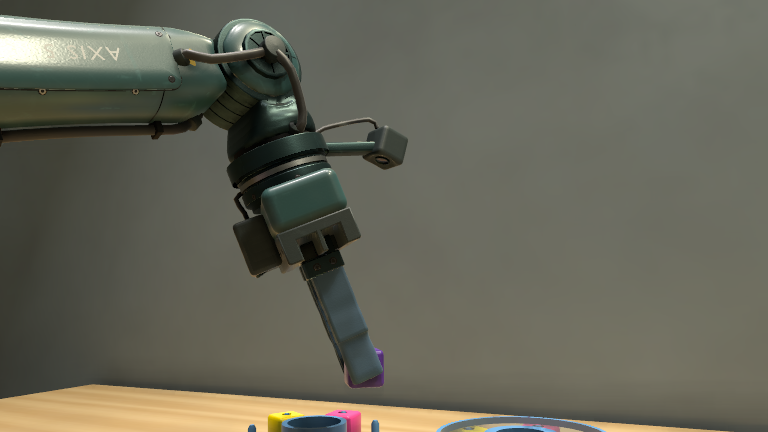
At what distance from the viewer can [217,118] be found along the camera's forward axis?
39.3 centimetres

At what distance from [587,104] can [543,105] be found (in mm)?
45

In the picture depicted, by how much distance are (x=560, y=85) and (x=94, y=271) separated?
74.1 cm

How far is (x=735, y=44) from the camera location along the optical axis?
21.57 inches

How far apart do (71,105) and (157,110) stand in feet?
0.155

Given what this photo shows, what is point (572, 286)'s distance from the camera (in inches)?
23.10

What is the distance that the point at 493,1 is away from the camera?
26.06 inches

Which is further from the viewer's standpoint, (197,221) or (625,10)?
(197,221)

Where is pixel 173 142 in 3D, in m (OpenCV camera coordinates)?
(-0.315, -0.110, 0.861)

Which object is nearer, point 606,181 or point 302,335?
point 606,181

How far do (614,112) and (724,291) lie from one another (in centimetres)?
20.1

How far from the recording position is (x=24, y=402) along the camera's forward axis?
710 mm

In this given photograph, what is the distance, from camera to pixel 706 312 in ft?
1.746

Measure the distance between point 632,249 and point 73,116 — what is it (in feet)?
1.617

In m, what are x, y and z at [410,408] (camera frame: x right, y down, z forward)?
(0.029, 0.211, 0.630)

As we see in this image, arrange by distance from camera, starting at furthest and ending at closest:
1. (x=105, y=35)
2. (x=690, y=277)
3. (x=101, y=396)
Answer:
(x=101, y=396) → (x=690, y=277) → (x=105, y=35)

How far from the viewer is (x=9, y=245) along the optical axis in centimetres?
100.7

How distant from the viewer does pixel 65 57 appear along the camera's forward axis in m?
0.300

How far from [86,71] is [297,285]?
46.2 cm

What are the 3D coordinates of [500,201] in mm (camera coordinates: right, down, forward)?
(128, -16, 630)

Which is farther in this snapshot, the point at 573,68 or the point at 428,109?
the point at 428,109

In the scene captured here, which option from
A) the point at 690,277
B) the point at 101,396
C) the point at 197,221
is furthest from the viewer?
the point at 197,221

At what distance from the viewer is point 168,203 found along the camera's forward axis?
0.850m
